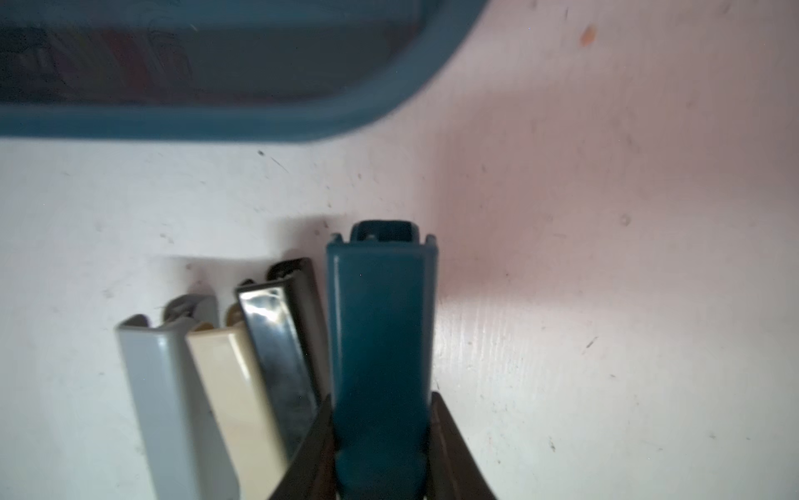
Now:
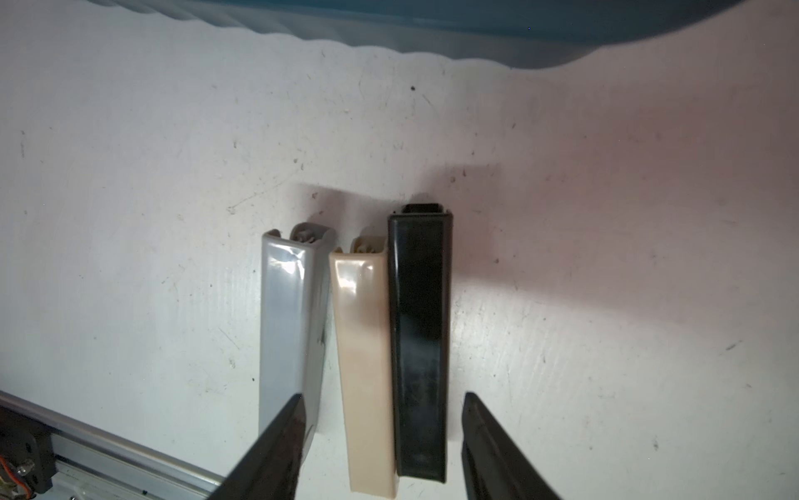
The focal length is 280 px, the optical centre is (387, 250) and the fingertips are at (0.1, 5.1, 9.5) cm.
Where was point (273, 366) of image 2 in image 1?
[160, 454]
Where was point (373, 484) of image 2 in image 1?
out of view
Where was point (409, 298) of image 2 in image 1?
[276, 363]
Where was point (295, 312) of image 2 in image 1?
[168, 397]
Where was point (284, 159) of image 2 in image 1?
[152, 236]
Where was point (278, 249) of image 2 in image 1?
[136, 340]
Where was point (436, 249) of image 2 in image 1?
[289, 312]
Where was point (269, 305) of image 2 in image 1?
[140, 395]
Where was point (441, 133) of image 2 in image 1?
[296, 190]
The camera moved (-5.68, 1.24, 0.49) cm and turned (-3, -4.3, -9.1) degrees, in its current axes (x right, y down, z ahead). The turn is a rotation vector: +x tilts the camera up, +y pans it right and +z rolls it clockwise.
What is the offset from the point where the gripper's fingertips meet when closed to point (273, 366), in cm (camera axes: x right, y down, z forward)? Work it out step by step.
In image 1: (160, 454)
Lens distortion: small
With the camera's turn undone = (160, 454) rotated by (3, 4.3, 9.1) degrees = (174, 389)
Disparity in x = 174 − 273 = -99 px
Pixels from centre = 174 − 387 = -213 px
Depth = (focal length × move right − pixels from centre × move ahead) ÷ disparity = (280 × (-5.68) − (-213) × 0.49) ÷ (-99) = (-1590.4 − (-104.37)) ÷ (-99) = -1486.03 ÷ (-99) = 15.0 cm
Right of the camera ≈ -6.2 cm
Down from the camera ≈ 5.8 cm
From the fingertips = (right, down, depth) − fingertips = (-6.2, 5.8, 15.0) − (0.1, 5.1, 9.5) = (-6.3, 0.7, 5.5) cm
Is that point where the fingertips would close? no
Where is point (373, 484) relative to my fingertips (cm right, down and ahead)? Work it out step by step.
In image 1: out of view, so can't triangulate
Depth by eye ≈ 15.6 cm
Right of the camera ≈ -0.8 cm
Down from the camera ≈ 12.2 cm
From the fingertips = (right, down, depth) − fingertips = (-0.8, 12.2, 15.6) − (0.1, 5.1, 9.5) = (-0.9, 7.1, 6.1) cm
Is that point where the fingertips would close? no
